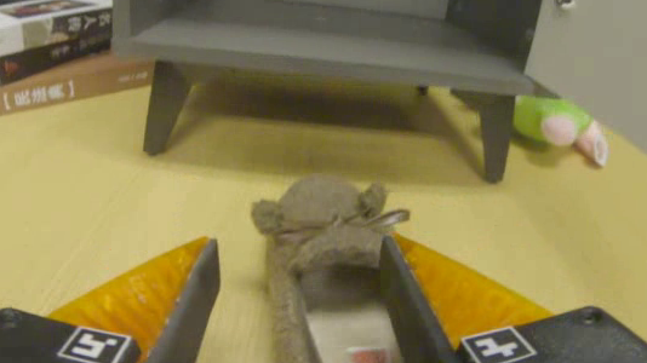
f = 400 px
Question: Which is farther away in this picture, the point at (181, 223) or the point at (185, 82)?
Answer: the point at (185, 82)

Question: Which is farther away in this picture, the point at (301, 9) or the point at (516, 55)?
Answer: the point at (301, 9)

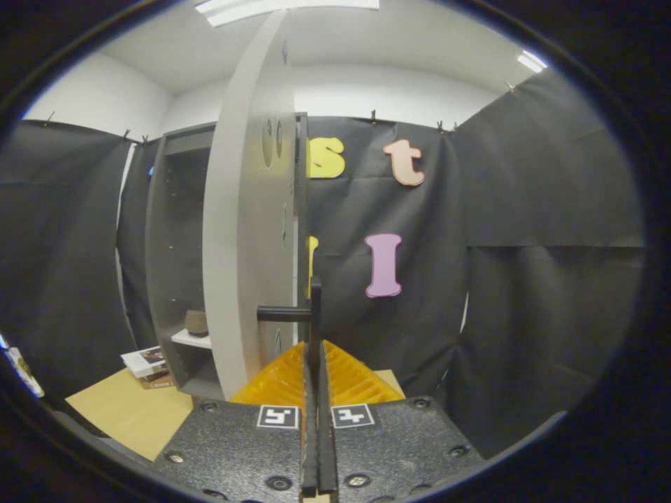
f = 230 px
Question: Which is farther away in this picture, the point at (501, 261) or the point at (172, 256)?
Answer: the point at (501, 261)

Question: Which is farther away in this picture, the point at (362, 121) or the shoe cabinet at (174, 266)?
Answer: the point at (362, 121)

